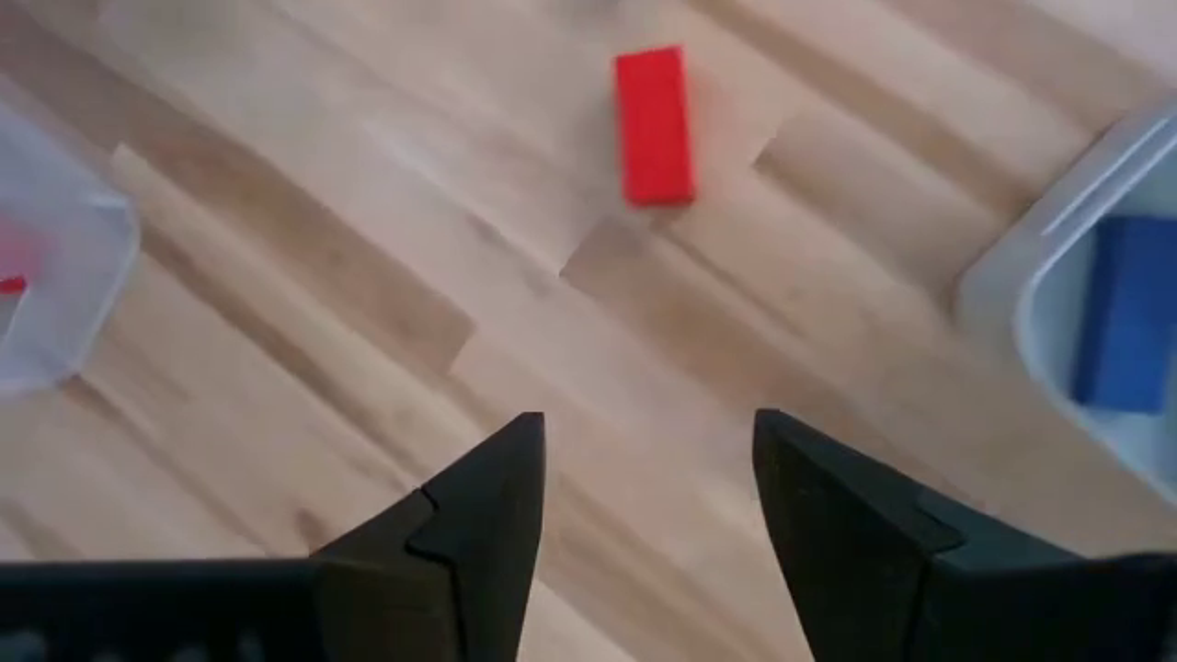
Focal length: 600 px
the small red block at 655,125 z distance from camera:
9.7 inches.
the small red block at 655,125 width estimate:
1.2 inches.
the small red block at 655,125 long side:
2.5 inches.
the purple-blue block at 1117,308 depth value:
9.0 inches.
